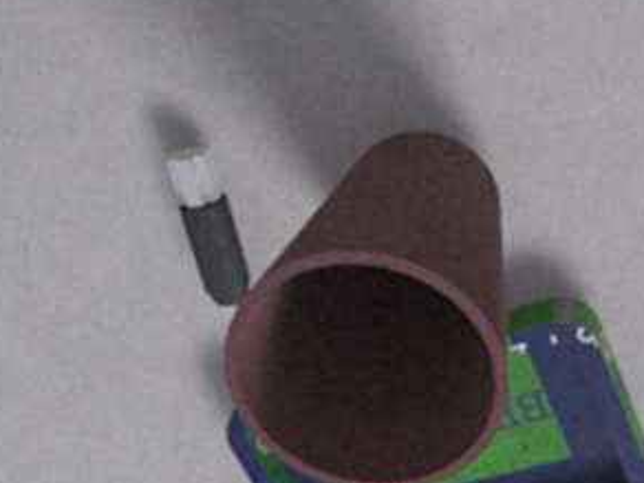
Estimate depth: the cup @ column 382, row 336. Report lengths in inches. Depth: 13 in.
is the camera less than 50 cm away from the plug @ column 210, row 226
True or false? True
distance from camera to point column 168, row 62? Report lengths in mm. Point column 168, row 62 sits about 348 mm away.
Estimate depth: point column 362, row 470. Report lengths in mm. That's 285 mm.
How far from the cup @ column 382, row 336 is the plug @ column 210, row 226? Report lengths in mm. Just about 64 mm.
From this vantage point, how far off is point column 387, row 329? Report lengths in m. That's 0.33 m.
